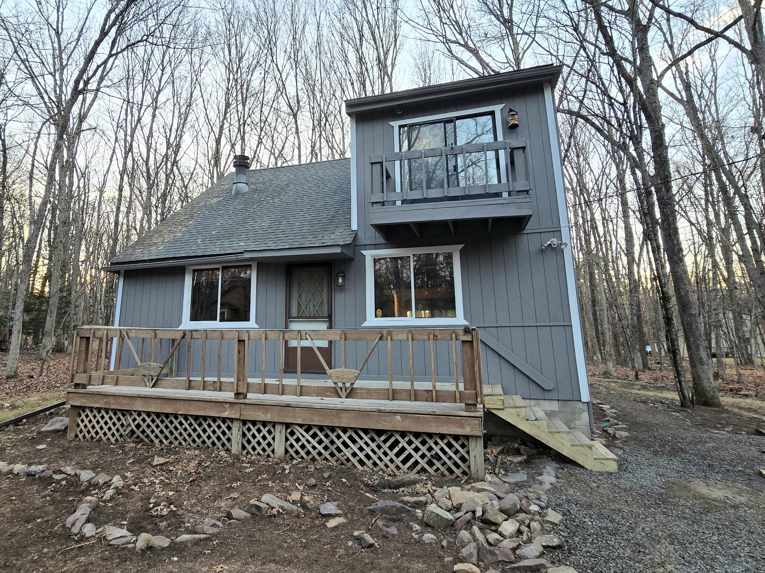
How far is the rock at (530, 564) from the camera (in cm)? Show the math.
Opposite edges: (507, 566), (550, 563)
True size ≈ 31.2 cm
Size in the image = √((550 - 507)² + (566 - 563)²) = 43 px
Focal length ≈ 430 px
Depth = focal length · true size / size in the image = 430 · 31.2 / 43 = 312.0 cm
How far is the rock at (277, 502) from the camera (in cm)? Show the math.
Opposite edges: (262, 495), (298, 511)
True size ≈ 38.7 cm
Size in the image = √((298 - 262)² + (511 - 495)²) = 39 px
Depth = focal length · true size / size in the image = 430 · 38.7 / 39 = 426.7 cm
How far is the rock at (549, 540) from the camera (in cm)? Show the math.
Opposite edges: (532, 540), (562, 540)
True size ≈ 23.9 cm
Size in the image = 562 - 532 = 30 px
Depth = focal length · true size / size in the image = 430 · 23.9 / 30 = 342.6 cm
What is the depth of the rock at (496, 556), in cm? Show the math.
Opposite edges: (478, 556), (513, 553)
True size ≈ 26.7 cm
Size in the image = √((513 - 478)² + (556 - 553)²) = 35 px
Depth = focal length · true size / size in the image = 430 · 26.7 / 35 = 328.0 cm
